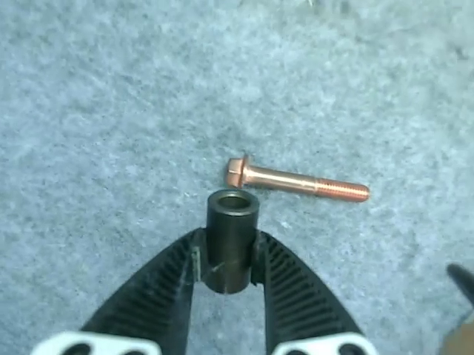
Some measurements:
Query: open gripper how much for the dark metal sleeve @ <227, 239>?
Result: ~1.6 centimeters
Query: Report the depth value at the dark metal sleeve @ <227, 239>.
Result: ~10.8 centimeters
Query: What's the biggest dimension of the dark metal sleeve @ <227, 239>?
Result: ~3.5 centimeters
Query: Straight-line distance, the copper bolt @ <242, 174> to the dark metal sleeve @ <227, 239>?
Result: ~6.1 centimeters
Query: camera to the copper bolt @ <242, 174> distance pls
Result: ~16.5 centimeters
